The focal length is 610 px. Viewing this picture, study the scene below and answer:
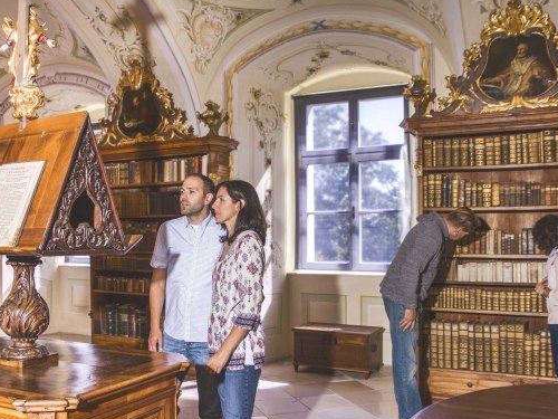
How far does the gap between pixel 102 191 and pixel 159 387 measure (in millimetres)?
665

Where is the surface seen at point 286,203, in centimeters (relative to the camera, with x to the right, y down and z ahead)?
(8, -7, 729)

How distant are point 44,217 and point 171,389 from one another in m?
0.72

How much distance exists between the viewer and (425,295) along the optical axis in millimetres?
4297

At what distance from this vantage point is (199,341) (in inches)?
113

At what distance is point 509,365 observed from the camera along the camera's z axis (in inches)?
196

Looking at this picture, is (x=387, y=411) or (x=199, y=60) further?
(x=199, y=60)

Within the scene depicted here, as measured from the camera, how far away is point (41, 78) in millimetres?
7612

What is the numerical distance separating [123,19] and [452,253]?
12.7 feet

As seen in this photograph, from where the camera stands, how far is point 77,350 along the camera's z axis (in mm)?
2184

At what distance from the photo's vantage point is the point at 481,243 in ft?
17.0

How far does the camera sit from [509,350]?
16.3 ft

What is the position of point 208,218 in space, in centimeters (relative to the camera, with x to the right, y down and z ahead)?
(-37, 5, 312)

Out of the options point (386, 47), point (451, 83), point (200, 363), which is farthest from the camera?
point (386, 47)

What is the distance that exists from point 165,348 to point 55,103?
6.41 meters

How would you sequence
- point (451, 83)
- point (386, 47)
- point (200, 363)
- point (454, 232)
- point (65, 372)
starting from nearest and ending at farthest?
point (65, 372) < point (200, 363) < point (454, 232) < point (451, 83) < point (386, 47)

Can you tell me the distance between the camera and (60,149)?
1.83m

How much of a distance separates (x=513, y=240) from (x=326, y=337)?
6.75ft

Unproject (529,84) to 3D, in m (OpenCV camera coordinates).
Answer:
(1.98, -0.99, 5.00)

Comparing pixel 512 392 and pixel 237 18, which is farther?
pixel 237 18

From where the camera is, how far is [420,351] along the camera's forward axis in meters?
5.10

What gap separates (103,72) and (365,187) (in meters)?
3.37
